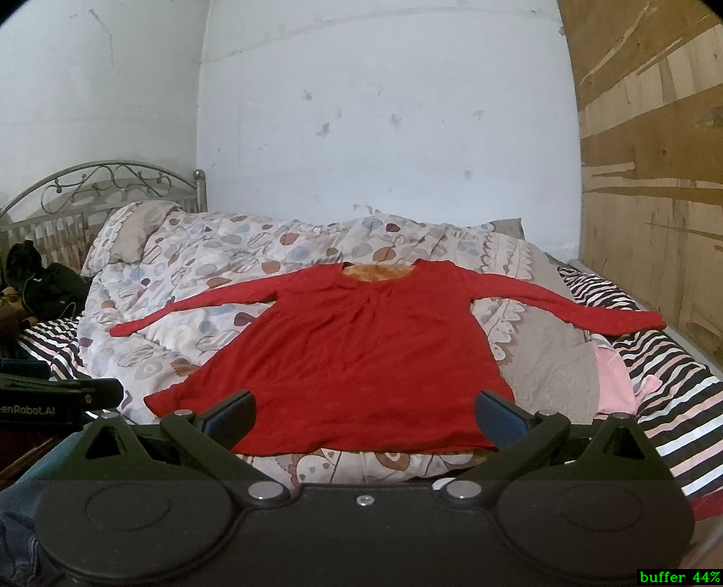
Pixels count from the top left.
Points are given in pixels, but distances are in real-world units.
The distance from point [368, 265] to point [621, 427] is 713 millimetres.
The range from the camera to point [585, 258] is 1398 millimetres.
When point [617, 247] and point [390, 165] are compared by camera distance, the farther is point [390, 165].
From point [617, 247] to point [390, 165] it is 1189 millimetres.
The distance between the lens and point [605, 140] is 1008 millimetres.
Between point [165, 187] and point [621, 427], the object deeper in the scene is point [165, 187].
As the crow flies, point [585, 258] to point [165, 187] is 2392 millimetres.
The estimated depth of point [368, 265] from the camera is 764 millimetres.
